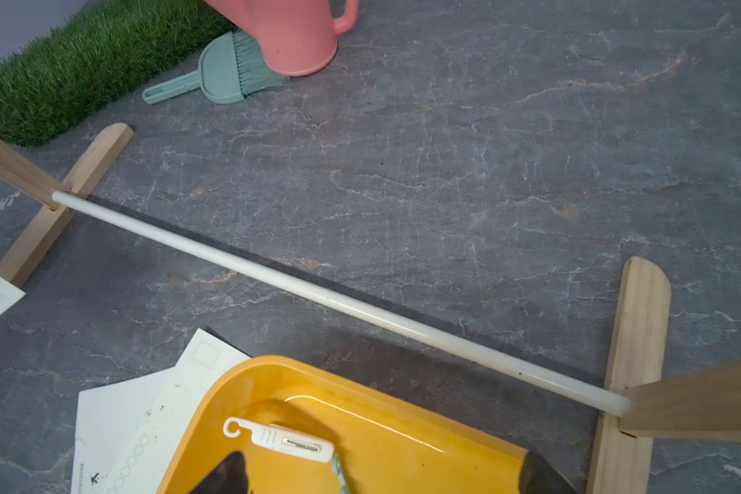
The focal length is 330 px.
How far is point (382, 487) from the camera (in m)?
0.238
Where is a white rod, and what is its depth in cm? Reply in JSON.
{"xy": [599, 398], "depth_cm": 22.1}
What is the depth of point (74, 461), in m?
0.276
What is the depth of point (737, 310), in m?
0.249
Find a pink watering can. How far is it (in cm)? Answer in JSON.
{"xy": [293, 28], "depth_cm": 36.6}
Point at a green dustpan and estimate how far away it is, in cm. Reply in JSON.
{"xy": [214, 75], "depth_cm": 43.0}
